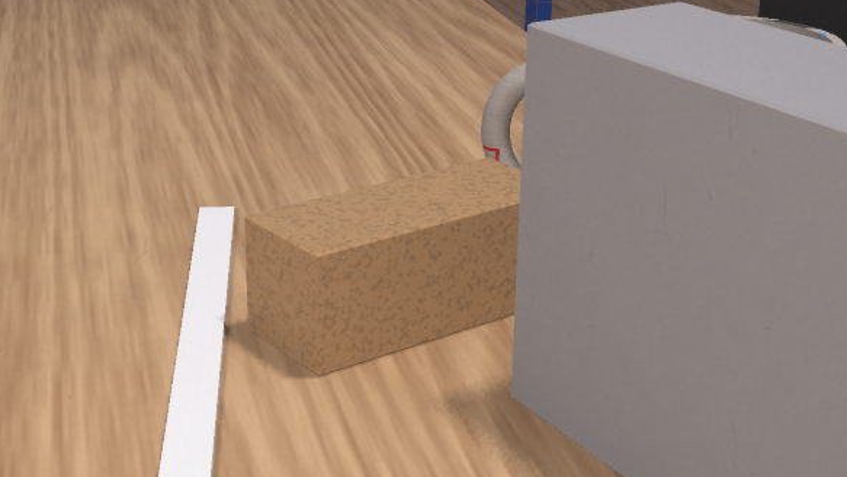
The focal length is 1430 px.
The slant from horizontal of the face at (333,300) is 90 deg.
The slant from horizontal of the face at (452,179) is 0 deg.
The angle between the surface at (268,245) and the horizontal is 90 deg.
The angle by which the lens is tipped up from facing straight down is 68 deg.
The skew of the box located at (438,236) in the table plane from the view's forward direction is 52 deg.
